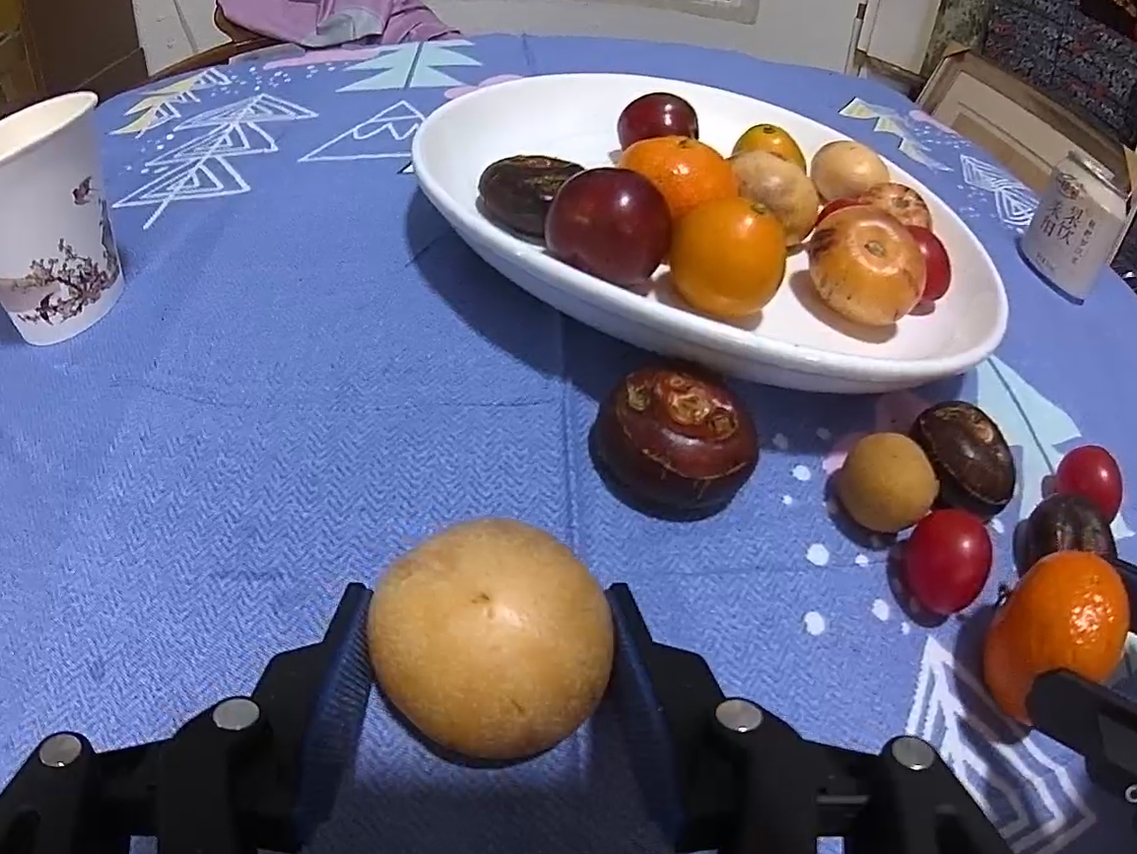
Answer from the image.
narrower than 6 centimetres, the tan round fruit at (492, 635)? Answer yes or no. yes
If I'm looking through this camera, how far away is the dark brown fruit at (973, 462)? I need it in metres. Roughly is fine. 0.14 metres
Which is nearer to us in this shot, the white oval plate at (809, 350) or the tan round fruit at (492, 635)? the tan round fruit
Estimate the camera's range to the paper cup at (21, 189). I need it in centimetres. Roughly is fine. 14 centimetres
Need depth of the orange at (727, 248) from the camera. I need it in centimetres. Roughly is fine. 16 centimetres
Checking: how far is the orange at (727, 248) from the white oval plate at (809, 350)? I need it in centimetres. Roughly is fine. 5 centimetres
